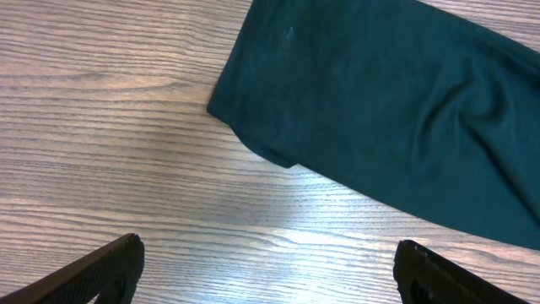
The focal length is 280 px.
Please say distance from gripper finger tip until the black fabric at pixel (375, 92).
The gap between the jaw tips and the black fabric at pixel (375, 92) is about 20.0 cm.
